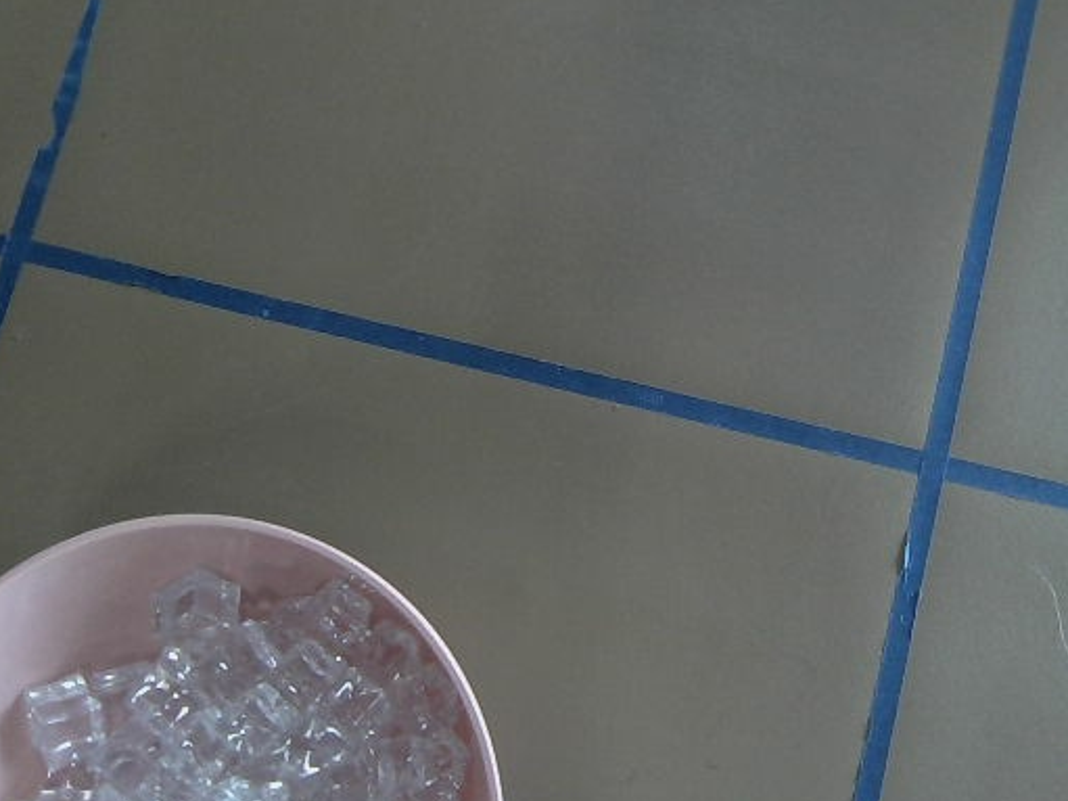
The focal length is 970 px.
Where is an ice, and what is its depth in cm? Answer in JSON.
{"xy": [65, 724], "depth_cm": 34.7}
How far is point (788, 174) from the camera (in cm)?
41.9
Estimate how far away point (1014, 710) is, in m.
0.389
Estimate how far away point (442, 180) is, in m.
0.419
